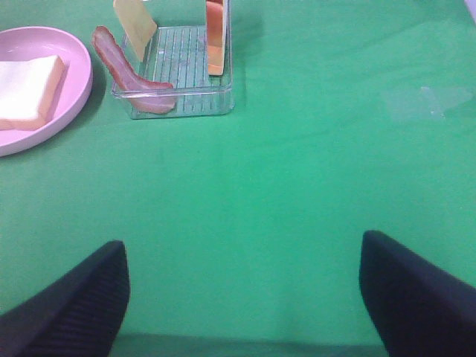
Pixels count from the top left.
Q1. To move the bacon strip at (111, 55) away from the middle of the image, do I slide it right or left?
A1. left

Q2. Going to the bacon strip at (111, 55) and then back again, does the gripper move rightward first, in the camera's view?
A2. no

